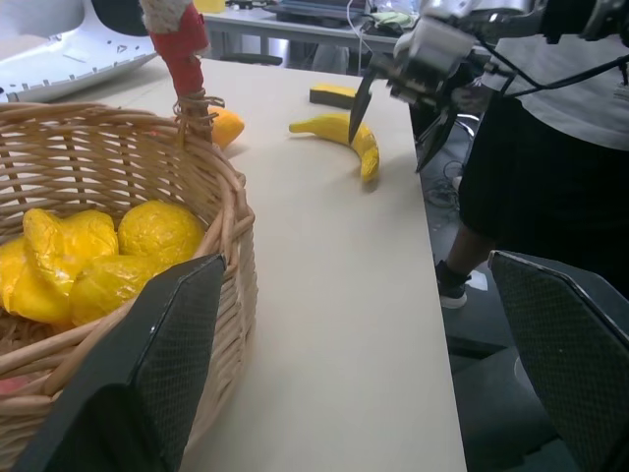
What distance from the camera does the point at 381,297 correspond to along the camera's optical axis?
28.1cm

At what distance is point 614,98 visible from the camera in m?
0.54

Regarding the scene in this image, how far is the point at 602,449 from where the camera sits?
6.3 cm

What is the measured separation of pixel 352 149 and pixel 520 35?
0.21 m

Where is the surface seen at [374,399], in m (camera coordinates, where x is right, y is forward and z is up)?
(0.034, 0.217, -0.091)

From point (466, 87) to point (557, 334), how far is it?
350 mm

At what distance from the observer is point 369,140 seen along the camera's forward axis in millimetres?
444

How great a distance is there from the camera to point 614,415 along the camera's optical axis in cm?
6.1

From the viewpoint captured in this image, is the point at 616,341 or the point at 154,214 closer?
the point at 616,341

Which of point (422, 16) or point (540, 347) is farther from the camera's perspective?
point (422, 16)

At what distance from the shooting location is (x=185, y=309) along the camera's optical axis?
7.4 cm

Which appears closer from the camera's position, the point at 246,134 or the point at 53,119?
the point at 53,119

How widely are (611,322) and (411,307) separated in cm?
21.9

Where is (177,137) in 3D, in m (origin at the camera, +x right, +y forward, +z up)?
(-0.079, 0.225, 0.059)

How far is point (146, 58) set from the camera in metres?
0.59

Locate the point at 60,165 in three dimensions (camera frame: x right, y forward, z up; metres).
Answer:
(-0.165, 0.250, 0.047)

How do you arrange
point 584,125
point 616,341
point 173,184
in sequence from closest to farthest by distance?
point 616,341 → point 173,184 → point 584,125

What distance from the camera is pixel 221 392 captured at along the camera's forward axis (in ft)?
0.63

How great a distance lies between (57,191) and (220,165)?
0.14 meters

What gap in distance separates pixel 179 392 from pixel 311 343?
178 millimetres

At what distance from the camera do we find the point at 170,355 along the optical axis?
0.07 meters

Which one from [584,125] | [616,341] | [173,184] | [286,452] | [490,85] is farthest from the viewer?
[584,125]

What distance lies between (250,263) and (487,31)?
0.943ft
